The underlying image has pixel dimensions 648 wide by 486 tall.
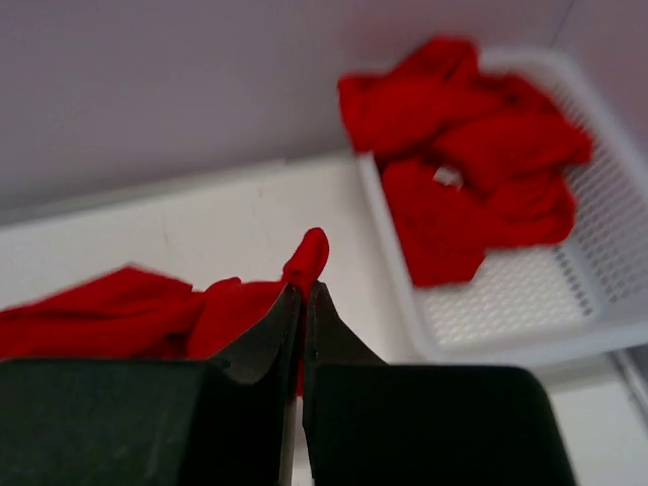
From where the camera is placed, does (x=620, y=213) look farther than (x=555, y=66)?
No

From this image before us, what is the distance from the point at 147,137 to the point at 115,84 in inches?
3.02

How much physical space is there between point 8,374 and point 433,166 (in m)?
0.428

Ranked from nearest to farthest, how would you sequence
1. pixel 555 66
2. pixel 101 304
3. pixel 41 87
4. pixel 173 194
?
pixel 101 304 < pixel 41 87 < pixel 555 66 < pixel 173 194

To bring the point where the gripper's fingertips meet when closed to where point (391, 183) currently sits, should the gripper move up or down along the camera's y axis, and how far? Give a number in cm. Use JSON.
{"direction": "up", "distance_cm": 8.5}

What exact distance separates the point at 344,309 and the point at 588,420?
259 mm

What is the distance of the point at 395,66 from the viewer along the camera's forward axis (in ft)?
1.461

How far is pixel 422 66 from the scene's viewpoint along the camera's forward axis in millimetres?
436

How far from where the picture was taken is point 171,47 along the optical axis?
15.17 inches

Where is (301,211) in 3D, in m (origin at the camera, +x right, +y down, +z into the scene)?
(-0.030, -0.049, 0.509)

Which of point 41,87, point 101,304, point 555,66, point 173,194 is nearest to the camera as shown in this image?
point 101,304

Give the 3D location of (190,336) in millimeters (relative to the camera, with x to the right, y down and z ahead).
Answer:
(-92, 60, 273)

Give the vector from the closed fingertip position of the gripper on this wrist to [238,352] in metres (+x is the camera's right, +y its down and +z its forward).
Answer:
(-0.012, 0.005, -0.067)

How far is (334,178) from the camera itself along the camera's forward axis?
531 mm

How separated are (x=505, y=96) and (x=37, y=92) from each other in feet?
1.623

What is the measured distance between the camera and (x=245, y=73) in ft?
1.403

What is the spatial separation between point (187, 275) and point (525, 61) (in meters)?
0.477

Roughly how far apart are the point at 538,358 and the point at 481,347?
0.103 metres

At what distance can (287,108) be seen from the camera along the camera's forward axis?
480mm

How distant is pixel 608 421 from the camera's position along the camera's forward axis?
373 millimetres

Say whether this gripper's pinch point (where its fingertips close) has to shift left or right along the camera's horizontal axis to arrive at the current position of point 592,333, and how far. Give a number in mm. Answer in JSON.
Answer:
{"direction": "right", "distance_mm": 218}

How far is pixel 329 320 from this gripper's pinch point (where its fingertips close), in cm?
4.5

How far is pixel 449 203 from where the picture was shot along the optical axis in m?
0.414

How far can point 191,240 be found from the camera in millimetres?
499

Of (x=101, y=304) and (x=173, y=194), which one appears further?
(x=173, y=194)

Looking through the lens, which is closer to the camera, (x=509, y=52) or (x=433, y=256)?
(x=433, y=256)

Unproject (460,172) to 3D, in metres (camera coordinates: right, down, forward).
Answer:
(0.144, -0.081, 0.420)
